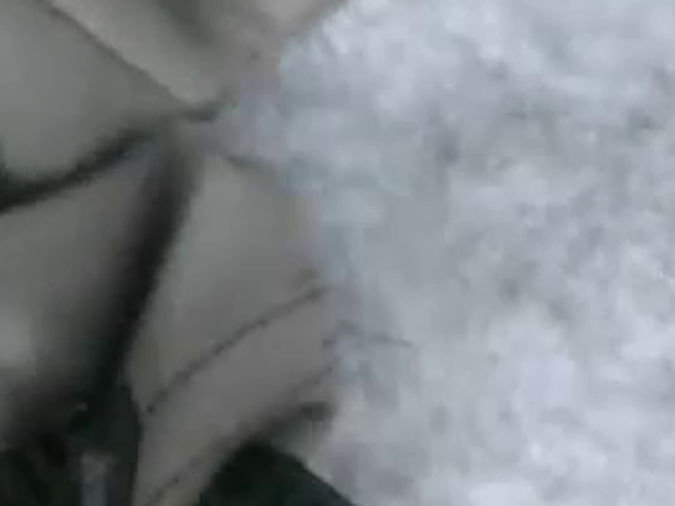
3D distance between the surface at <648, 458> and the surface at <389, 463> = 0.033 metres.
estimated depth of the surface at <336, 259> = 0.135 metres.
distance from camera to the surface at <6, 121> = 0.116 metres.
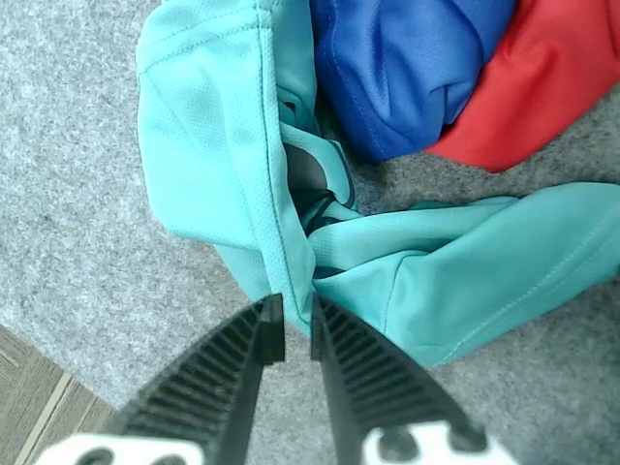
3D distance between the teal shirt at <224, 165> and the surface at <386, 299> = 0.089 metres.
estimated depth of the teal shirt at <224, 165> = 0.181 metres.
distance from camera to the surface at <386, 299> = 0.189 metres.
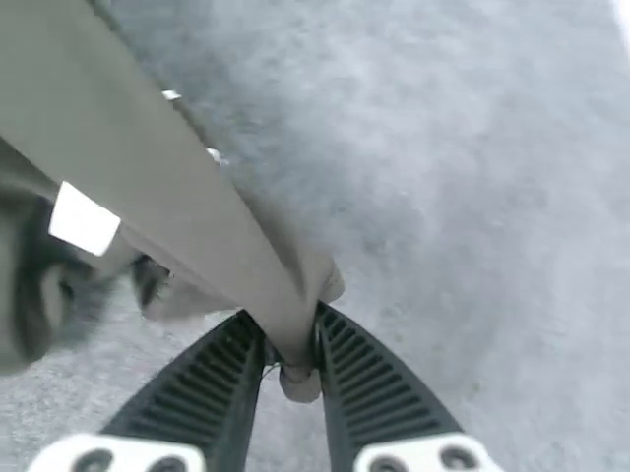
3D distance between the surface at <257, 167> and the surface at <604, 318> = 0.247 metres.
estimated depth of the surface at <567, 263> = 0.280 metres.
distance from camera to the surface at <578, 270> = 0.283 metres.
